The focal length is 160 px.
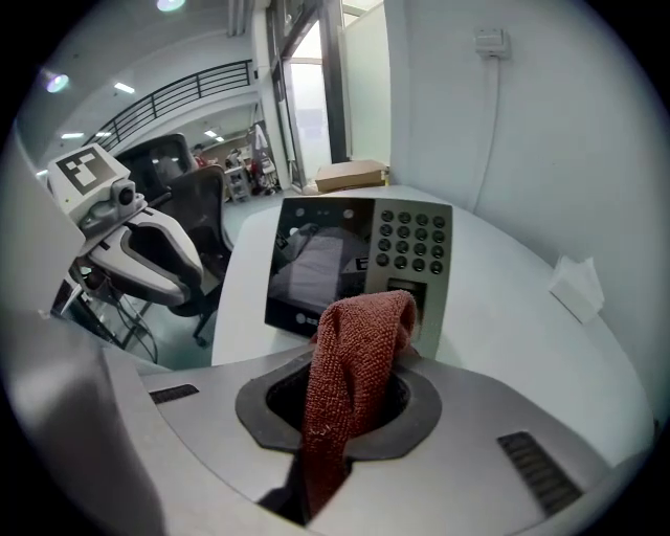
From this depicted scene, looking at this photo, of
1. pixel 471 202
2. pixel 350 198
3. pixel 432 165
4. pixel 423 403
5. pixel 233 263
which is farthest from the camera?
pixel 432 165

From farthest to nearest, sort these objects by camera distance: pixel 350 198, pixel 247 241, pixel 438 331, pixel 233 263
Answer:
1. pixel 247 241
2. pixel 233 263
3. pixel 350 198
4. pixel 438 331

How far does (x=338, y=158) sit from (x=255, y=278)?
1540 mm

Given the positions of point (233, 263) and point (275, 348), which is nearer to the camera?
point (275, 348)

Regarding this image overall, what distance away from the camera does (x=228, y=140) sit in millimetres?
2829

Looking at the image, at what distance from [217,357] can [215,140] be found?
206.87 inches

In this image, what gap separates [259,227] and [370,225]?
34.1cm

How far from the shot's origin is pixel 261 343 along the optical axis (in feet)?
0.478

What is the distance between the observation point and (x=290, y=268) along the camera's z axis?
0.131m

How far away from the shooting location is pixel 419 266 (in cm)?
10.1

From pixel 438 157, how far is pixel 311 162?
2.796m

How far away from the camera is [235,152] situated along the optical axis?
9.663 feet

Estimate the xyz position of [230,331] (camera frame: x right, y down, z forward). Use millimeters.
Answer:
(-129, 78, 156)

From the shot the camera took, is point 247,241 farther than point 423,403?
Yes

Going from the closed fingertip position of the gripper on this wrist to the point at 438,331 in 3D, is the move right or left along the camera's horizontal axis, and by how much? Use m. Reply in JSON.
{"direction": "right", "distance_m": 0.072}

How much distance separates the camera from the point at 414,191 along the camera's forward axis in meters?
0.513

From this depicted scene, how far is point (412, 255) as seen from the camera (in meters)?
0.103

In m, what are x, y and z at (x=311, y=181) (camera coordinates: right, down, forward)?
(-0.555, -1.631, 2.829)

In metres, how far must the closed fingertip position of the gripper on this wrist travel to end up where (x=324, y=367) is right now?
0.045

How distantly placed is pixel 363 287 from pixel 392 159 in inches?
25.90

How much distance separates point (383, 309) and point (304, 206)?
0.358 ft

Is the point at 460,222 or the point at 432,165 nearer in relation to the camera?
the point at 460,222

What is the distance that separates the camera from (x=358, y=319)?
70mm

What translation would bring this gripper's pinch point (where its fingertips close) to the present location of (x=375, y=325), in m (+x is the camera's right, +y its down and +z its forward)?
(0.022, -0.027, -0.041)

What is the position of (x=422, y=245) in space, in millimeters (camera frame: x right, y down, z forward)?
(57, -14, 102)

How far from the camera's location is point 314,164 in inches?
103.29

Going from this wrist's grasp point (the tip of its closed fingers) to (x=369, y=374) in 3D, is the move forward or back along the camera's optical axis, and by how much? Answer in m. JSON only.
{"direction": "back", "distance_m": 0.050}
